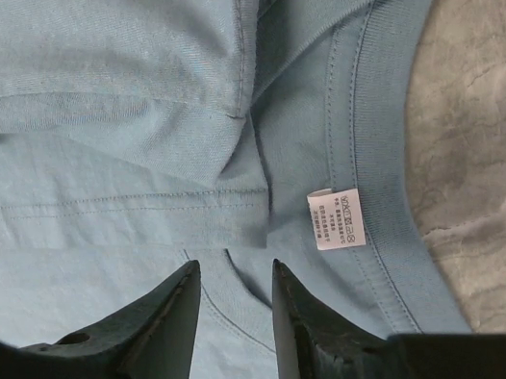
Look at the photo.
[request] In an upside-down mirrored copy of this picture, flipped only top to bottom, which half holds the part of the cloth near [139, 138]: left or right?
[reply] left
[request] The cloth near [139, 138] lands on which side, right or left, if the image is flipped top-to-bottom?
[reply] left
